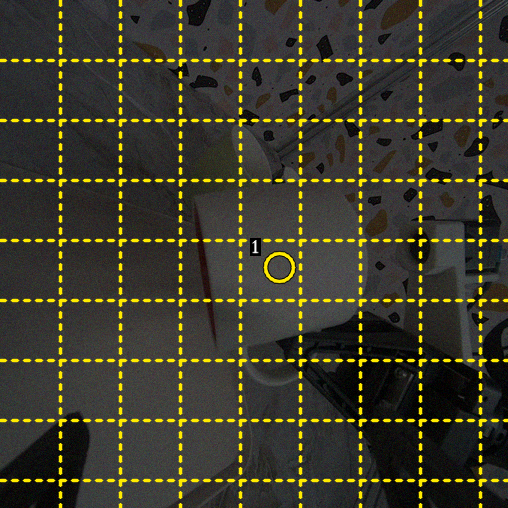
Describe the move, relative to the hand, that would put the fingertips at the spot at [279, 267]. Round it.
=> 2 cm right, 3 cm up and 5 cm forward
